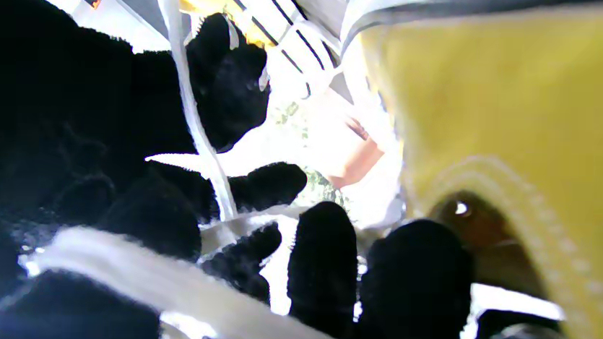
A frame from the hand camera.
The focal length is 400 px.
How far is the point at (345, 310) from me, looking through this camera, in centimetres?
About 9.1 centimetres.
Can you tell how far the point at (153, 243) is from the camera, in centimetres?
It's about 7.3 centimetres away.
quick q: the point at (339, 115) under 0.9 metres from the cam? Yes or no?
Yes
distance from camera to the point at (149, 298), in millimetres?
65 millimetres.
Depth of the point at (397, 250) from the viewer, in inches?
2.9 inches.
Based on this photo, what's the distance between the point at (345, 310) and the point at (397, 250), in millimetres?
About 26 millimetres.
